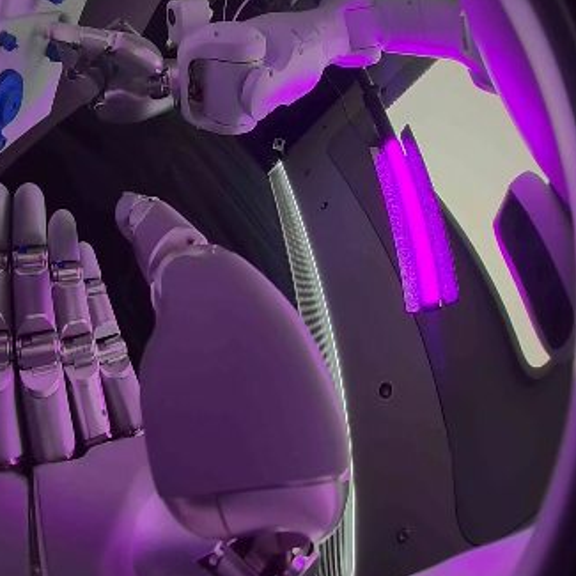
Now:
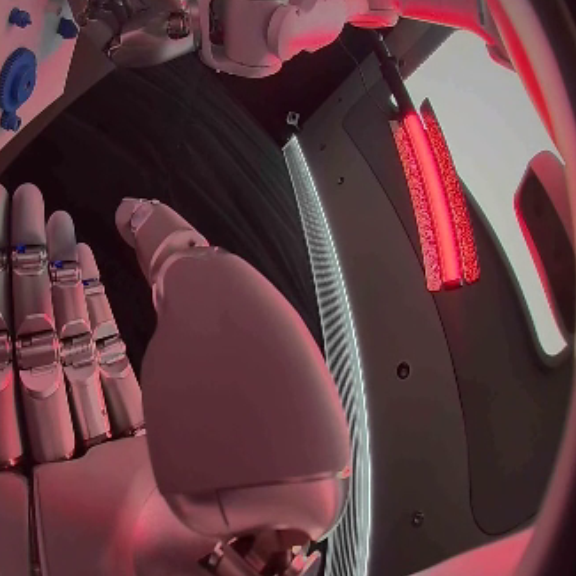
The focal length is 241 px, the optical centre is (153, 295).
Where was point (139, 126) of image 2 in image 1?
[126, 148]
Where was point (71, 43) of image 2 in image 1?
[59, 66]
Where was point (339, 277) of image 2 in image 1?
[321, 298]
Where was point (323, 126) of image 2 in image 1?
[308, 152]
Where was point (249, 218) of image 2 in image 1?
[232, 242]
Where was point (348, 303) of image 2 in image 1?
[330, 325]
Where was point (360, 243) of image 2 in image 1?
[342, 266]
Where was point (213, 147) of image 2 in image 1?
[199, 171]
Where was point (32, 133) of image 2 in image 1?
[17, 151]
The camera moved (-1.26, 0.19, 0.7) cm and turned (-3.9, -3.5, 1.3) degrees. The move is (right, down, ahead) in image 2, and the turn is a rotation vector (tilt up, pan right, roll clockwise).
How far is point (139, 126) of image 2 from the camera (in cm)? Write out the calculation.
Match in image 1: (126, 148)
Lens distortion: too large to triangulate
Depth ≈ 97.8 cm
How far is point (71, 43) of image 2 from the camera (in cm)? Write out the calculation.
Match in image 1: (59, 66)
Lens distortion: too large to triangulate
Depth ≈ 26.9 cm
